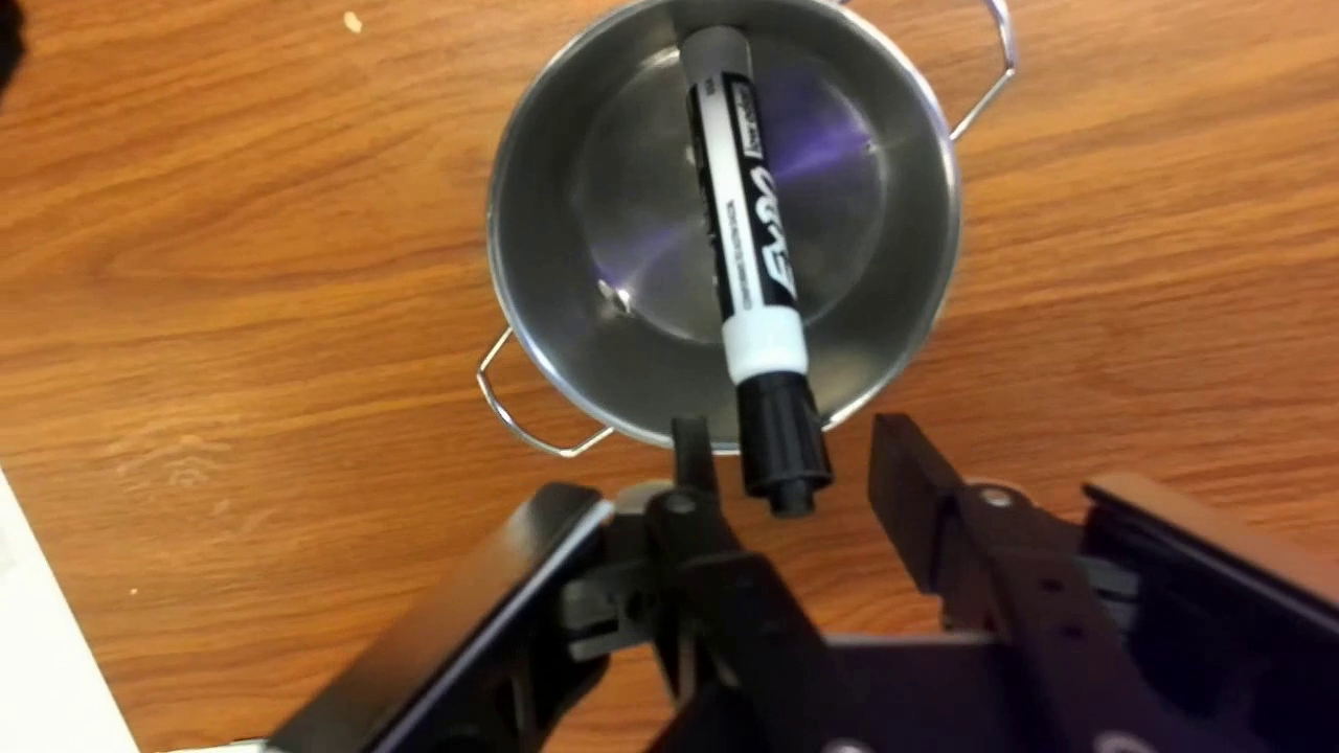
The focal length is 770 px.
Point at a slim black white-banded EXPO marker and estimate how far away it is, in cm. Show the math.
Location: (783, 453)
Endpoints: (716, 277), (790, 265)
Size in pixels = sqrt((790 - 716)**2 + (277 - 265)**2) = 75 px
True size ~ 1.6 cm
Distance = focal length * true size / size in pixels = 770 * 1.6 / 75 = 16.4 cm
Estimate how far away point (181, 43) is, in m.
0.23
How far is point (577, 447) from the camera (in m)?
0.26
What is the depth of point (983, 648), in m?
0.09
